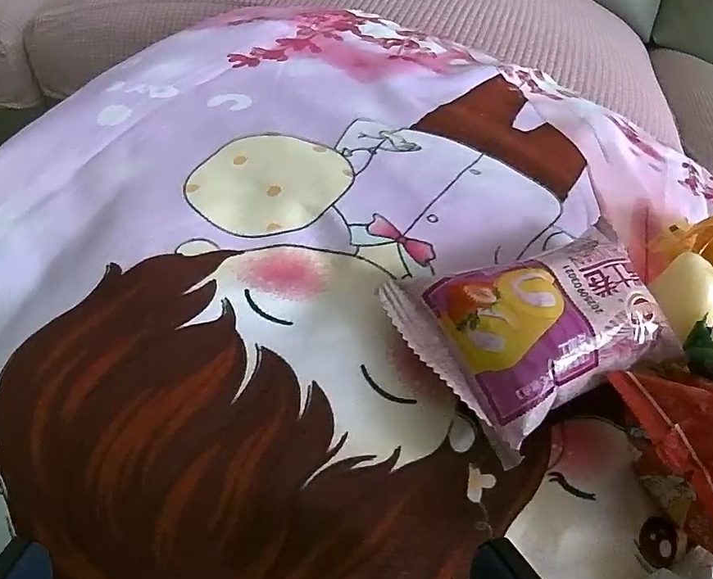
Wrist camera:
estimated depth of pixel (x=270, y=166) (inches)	7.9
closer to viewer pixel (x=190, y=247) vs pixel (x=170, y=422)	pixel (x=170, y=422)
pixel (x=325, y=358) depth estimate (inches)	6.1
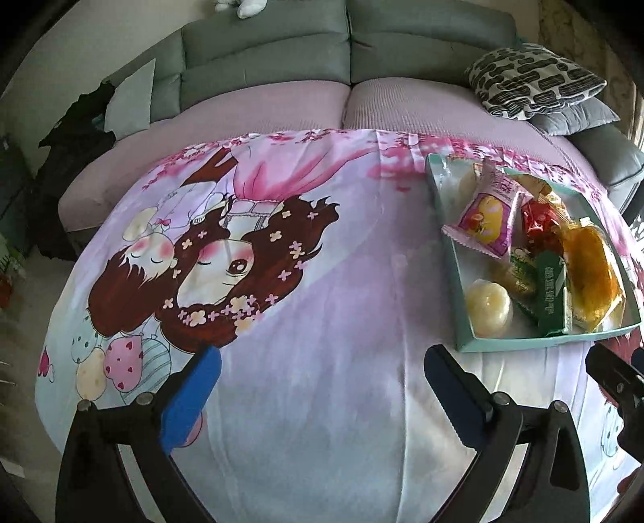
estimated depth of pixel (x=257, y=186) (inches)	11.5
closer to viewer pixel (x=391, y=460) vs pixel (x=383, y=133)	pixel (x=391, y=460)
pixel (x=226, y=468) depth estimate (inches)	5.0
